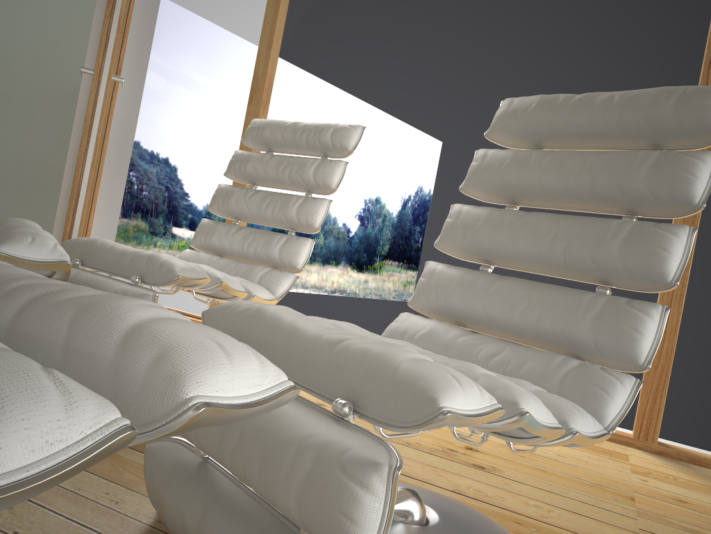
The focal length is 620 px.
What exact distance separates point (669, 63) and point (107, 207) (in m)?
2.86

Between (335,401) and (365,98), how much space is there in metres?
2.13

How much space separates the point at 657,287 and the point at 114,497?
3.44 ft

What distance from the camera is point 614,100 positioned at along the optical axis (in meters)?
1.32

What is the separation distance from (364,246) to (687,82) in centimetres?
138

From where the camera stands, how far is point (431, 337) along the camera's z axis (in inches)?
50.3

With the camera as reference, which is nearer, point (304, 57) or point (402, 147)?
point (402, 147)

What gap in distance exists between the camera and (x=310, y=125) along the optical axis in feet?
7.73

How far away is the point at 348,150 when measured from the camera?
2.25 metres

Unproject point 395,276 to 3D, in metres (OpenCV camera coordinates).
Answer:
(0.17, 0.12, 2.61)

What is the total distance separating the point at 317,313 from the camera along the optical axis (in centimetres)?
274

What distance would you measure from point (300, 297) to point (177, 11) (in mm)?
17202

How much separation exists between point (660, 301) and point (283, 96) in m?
1.82

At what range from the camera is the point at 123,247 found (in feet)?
6.06

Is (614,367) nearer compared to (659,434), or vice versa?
(614,367)

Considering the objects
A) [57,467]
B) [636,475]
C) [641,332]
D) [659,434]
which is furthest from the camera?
[659,434]

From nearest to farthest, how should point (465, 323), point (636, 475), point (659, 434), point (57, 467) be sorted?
1. point (57, 467)
2. point (465, 323)
3. point (636, 475)
4. point (659, 434)

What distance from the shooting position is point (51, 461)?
0.31m

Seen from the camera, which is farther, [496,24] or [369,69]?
[369,69]

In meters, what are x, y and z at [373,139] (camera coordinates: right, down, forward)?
(0.08, -0.48, 2.69)

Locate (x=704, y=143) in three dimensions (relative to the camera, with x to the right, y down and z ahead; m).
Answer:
(0.69, -0.21, 1.21)

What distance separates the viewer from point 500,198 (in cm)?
147

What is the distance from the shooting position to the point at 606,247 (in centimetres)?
116
